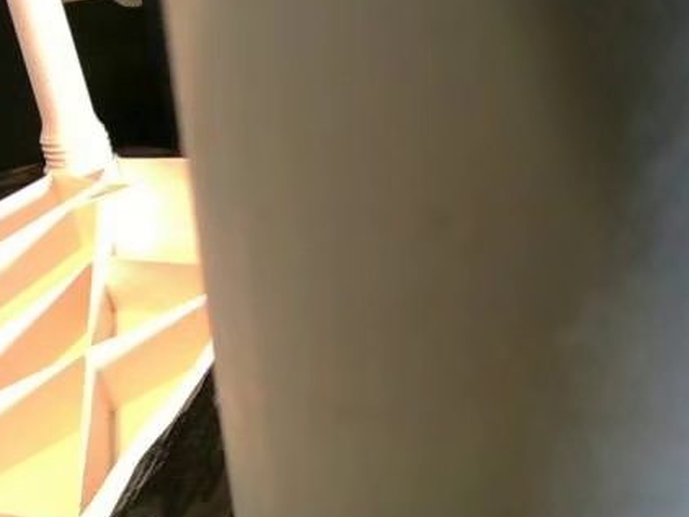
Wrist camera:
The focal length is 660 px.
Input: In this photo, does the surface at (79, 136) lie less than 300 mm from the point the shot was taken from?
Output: no
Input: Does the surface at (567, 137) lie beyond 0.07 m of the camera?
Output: no
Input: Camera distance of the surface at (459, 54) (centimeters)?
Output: about 4.5 cm
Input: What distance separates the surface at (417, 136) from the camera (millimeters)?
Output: about 48 mm
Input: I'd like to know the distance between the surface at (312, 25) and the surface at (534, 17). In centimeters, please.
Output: about 1.5 cm
